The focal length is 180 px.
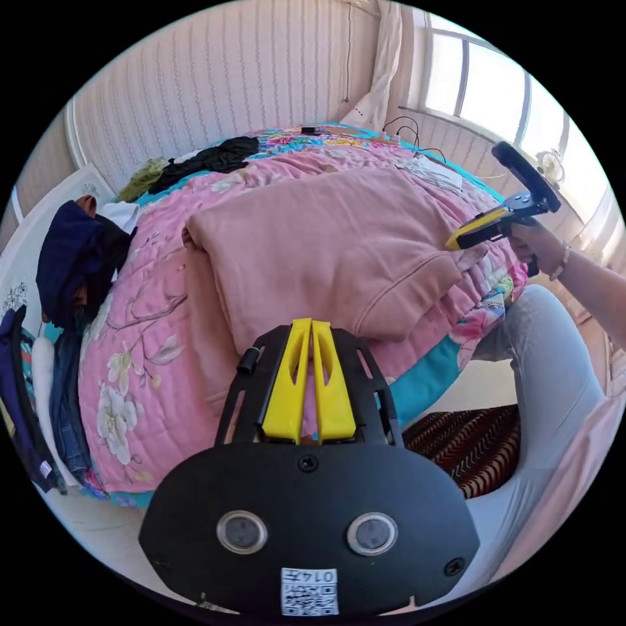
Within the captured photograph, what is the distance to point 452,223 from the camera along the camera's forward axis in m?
0.290

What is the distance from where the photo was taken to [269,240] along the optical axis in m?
0.202

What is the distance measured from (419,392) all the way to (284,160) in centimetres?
65.6

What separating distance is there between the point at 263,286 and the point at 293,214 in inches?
4.51

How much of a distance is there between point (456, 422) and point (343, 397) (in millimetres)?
510

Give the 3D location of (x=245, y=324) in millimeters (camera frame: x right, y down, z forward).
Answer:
(-64, 5, 162)

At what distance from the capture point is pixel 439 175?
1.436ft

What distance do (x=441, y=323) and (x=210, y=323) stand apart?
11.22 inches

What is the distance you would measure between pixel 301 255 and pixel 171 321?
18.5 centimetres

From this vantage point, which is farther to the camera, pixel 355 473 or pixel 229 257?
pixel 229 257

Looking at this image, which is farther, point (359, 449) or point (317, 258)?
point (317, 258)

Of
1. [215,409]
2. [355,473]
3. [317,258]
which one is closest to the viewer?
[355,473]

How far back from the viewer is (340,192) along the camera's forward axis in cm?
24.2

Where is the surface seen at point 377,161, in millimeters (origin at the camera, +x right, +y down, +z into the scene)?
(207, -518, 448)

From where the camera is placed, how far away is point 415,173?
0.425 meters

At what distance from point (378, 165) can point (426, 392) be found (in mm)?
614

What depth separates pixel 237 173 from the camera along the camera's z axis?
40.3 cm

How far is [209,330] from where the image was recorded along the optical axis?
0.628 feet

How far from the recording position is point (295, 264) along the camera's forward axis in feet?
0.640

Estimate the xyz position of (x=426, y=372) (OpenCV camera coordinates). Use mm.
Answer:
(131, 62, 186)

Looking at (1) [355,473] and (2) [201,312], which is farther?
(2) [201,312]

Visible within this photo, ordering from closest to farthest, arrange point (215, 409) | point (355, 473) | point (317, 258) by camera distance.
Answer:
point (355, 473) → point (215, 409) → point (317, 258)

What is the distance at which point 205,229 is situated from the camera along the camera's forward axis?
0.664 feet
